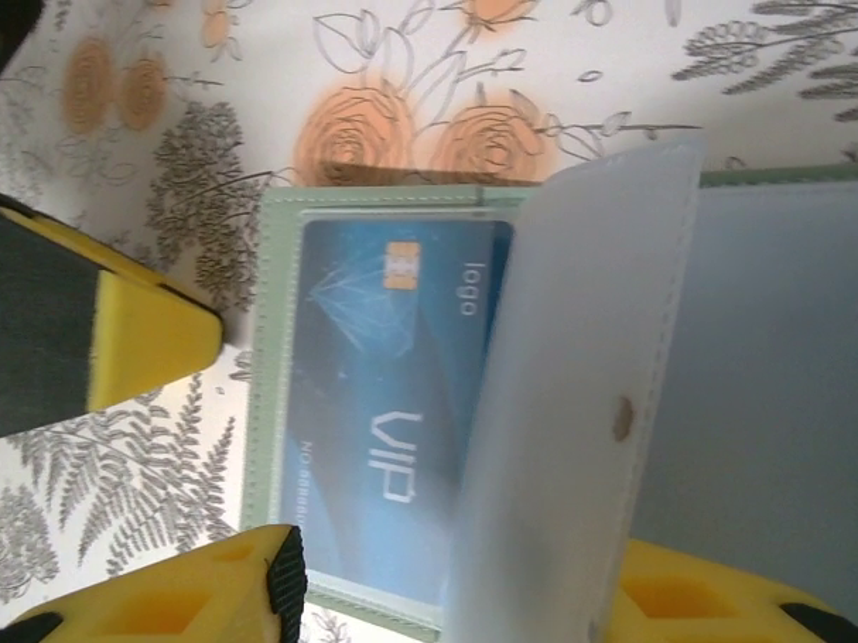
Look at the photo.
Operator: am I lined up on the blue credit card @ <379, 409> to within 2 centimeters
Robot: yes
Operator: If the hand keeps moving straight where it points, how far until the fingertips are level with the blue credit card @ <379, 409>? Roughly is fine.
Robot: approximately 4 centimeters
